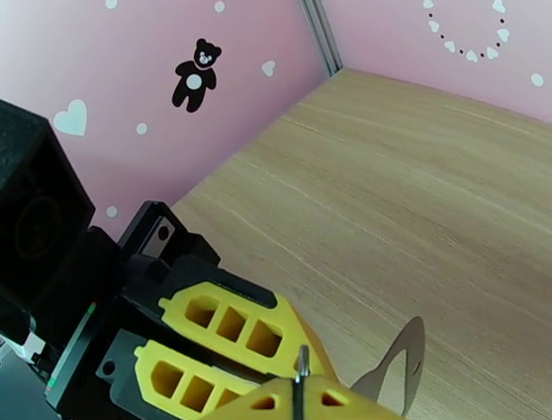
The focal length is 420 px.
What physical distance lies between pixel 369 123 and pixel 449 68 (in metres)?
0.188

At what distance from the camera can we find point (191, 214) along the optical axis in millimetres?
744

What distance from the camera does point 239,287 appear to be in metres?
0.134

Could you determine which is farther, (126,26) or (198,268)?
(126,26)

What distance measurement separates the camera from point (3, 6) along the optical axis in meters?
0.516

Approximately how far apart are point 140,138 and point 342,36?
19.51 inches

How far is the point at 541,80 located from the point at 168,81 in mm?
668

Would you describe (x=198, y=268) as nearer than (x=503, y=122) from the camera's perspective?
Yes

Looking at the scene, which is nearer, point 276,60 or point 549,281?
point 549,281

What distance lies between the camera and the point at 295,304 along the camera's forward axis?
0.529 metres

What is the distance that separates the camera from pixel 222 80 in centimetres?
82.3

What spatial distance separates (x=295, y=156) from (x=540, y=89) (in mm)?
449

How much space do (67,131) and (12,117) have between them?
2.196 feet

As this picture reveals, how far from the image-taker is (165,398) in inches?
4.45

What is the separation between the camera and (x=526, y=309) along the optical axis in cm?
39.4

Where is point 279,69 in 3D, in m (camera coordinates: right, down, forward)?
(0.006, -0.308, 0.890)

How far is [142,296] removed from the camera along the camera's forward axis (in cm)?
13.5

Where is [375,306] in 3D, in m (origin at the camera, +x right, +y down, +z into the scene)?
(0.118, 0.116, 0.482)

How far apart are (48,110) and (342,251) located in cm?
54.9

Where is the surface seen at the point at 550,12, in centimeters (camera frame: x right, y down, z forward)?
(39.3, -28.1, 44.5)

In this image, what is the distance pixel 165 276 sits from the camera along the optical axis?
14.2cm

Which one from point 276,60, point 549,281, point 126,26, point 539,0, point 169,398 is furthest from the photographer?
point 276,60

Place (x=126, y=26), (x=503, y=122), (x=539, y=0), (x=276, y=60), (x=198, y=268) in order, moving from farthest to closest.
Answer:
1. (x=276, y=60)
2. (x=126, y=26)
3. (x=503, y=122)
4. (x=539, y=0)
5. (x=198, y=268)
